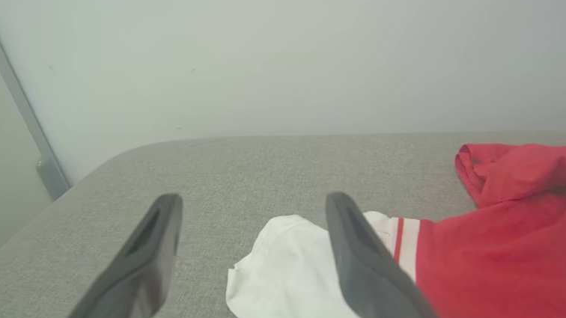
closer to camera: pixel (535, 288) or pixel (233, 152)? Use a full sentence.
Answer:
Pixel (535, 288) and pixel (233, 152) differ in depth, and the closer of them is pixel (535, 288).
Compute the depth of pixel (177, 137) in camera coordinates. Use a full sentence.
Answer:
Pixel (177, 137) is at a depth of 73.7 cm.
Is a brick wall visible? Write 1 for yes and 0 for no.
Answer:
0
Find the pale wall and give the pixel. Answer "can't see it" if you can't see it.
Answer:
(314, 34)
